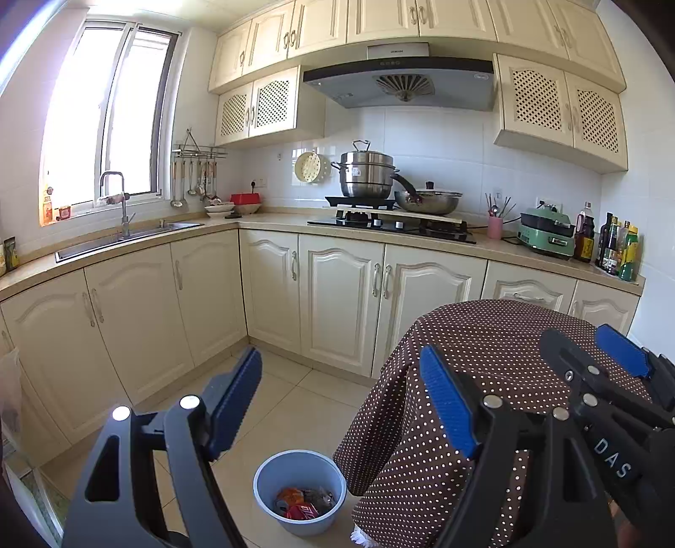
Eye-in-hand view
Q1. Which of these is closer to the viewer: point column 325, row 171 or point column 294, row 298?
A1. point column 294, row 298

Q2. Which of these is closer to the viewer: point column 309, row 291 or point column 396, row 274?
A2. point column 396, row 274

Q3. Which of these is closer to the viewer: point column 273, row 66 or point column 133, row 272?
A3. point column 133, row 272

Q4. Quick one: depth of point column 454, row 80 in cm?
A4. 81.0cm

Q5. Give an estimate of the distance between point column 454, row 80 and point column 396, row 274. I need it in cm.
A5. 93.7cm

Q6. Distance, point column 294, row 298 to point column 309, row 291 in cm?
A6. 10.2cm

